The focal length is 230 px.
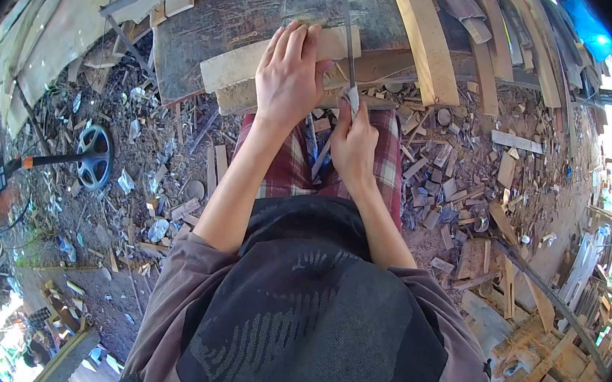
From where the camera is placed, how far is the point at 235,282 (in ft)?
0.75

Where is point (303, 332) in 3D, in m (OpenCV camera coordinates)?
(-0.001, 0.136, 0.193)

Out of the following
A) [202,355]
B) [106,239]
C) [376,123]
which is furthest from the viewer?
[106,239]

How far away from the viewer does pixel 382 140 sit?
498 mm

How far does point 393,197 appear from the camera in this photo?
46.5 cm

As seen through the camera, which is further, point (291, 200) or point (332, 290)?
point (291, 200)

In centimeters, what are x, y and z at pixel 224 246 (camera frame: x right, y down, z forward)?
(-10.9, 7.3, 28.8)

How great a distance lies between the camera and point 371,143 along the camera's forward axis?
1.037ft

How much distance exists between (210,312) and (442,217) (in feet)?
3.76

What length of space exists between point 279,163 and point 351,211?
0.17 m

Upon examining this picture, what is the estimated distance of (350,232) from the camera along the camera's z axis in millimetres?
404

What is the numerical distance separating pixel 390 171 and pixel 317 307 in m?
0.34

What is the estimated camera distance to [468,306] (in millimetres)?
1102

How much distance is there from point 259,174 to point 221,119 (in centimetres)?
80.7

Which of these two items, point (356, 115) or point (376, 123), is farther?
point (376, 123)

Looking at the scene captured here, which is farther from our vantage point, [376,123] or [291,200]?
[376,123]

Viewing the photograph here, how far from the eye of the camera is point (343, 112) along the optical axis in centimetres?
30.9

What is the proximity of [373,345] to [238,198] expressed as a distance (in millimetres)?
234

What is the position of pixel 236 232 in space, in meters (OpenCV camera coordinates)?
(-0.095, 0.057, 0.305)

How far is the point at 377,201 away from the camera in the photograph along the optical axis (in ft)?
1.14

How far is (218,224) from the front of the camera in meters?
0.29

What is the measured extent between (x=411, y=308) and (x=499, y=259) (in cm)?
142.4

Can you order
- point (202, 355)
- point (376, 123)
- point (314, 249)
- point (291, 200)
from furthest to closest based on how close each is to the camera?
point (376, 123), point (291, 200), point (314, 249), point (202, 355)
